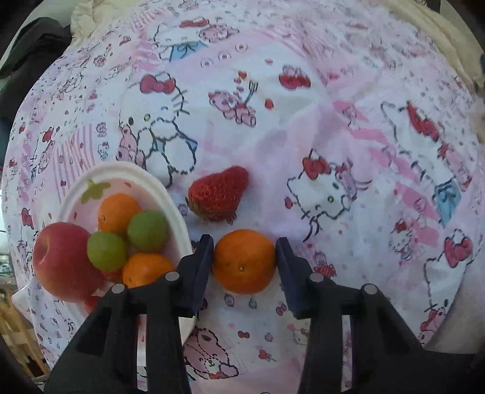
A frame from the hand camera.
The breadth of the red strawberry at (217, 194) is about 3.4cm.
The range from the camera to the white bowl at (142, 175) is 13.7cm.
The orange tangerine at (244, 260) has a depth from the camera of 10.3cm.
